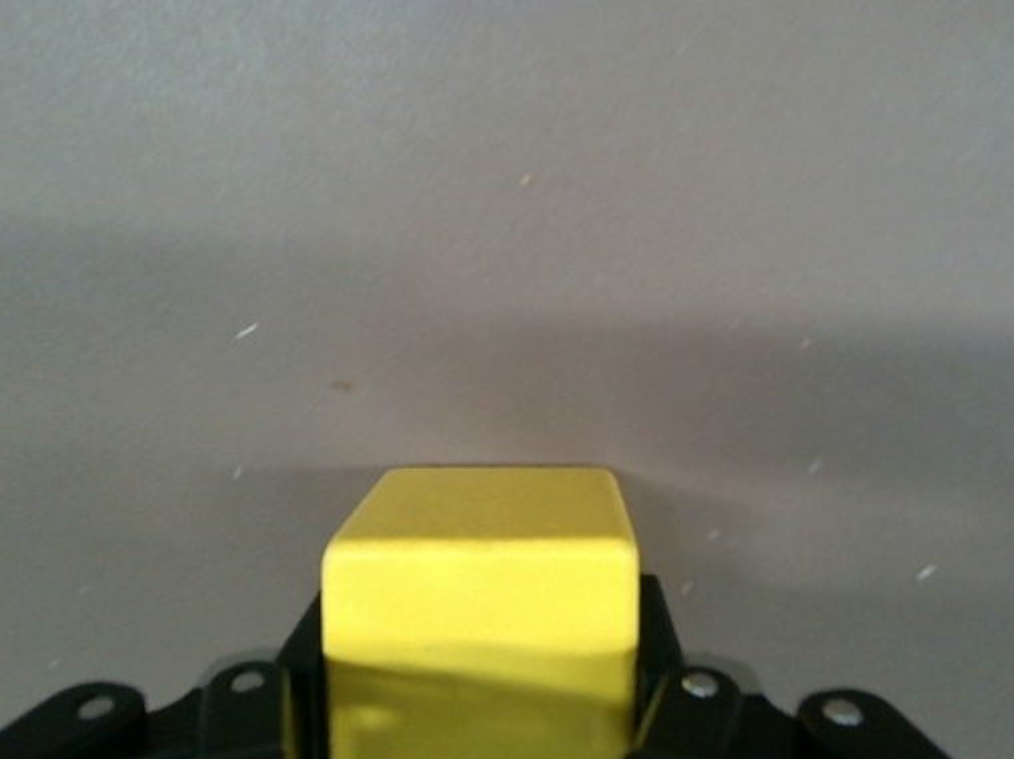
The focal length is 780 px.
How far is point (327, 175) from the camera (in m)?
0.160
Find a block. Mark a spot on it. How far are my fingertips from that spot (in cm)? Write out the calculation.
Where the fingertips would meet: pixel (499, 617), depth ~ 16.4 cm
Block: pixel (477, 603), depth ~ 12.0 cm
Ahead = object depth - fingertip depth = 12.0 - 16.4 = -4.4 cm
Right of the fingertips ~ 0.0 cm
Down from the fingertips ~ -1.8 cm
Total distance = sqrt(ahead**2 + right**2 + down**2) = sqrt((-4.4)**2 + 0.0**2 + (-1.8)**2) = 4.8 cm
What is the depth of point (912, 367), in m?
0.162
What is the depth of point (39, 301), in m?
0.167
